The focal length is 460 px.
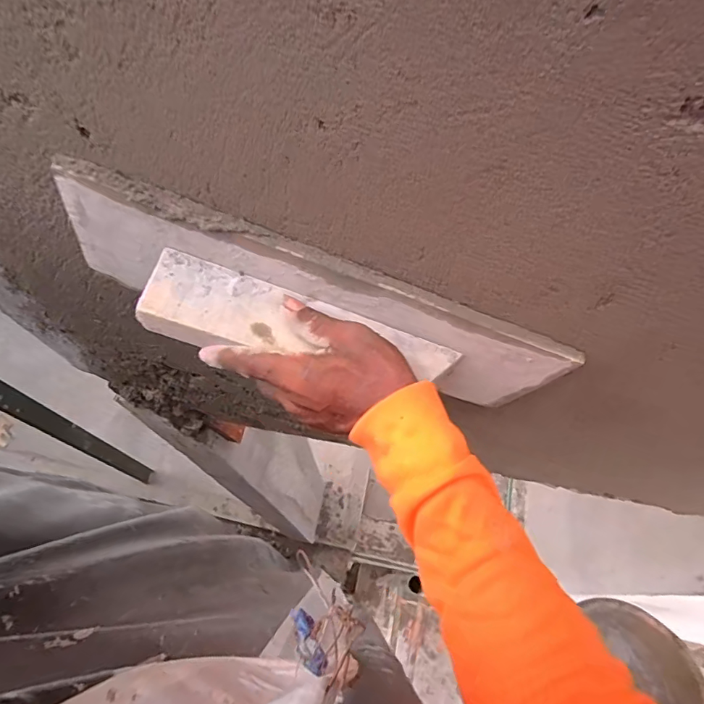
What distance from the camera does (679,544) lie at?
153.9 centimetres

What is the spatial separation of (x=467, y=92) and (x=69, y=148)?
0.837ft

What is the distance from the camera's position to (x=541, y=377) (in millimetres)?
407

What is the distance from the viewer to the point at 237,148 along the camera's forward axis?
0.272 m

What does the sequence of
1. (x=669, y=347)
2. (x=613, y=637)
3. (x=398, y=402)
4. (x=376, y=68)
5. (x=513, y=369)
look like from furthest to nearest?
(x=613, y=637) → (x=513, y=369) → (x=669, y=347) → (x=398, y=402) → (x=376, y=68)

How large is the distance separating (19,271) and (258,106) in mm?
375

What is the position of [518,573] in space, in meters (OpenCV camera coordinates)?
(0.103, 0.137, 0.284)

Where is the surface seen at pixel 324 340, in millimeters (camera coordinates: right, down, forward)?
(-21, -9, 339)

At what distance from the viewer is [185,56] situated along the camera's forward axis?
22.8 centimetres

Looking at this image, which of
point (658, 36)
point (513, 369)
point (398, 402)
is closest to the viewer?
point (658, 36)

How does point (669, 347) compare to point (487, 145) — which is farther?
point (669, 347)

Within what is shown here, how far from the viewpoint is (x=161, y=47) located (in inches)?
8.91

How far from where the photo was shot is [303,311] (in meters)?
0.350

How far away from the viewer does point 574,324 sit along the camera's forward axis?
0.348 meters

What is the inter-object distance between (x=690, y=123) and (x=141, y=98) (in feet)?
0.905

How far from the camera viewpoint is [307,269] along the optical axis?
341 millimetres

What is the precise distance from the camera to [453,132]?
23.2 cm

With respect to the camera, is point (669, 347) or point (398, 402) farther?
point (669, 347)

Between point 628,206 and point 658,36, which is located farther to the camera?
point 628,206

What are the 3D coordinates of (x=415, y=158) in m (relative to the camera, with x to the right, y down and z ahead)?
(0.034, -0.105, 0.250)

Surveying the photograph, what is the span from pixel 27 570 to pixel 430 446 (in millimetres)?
311

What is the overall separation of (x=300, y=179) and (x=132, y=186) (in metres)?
0.118

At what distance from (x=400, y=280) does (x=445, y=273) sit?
0.112 ft
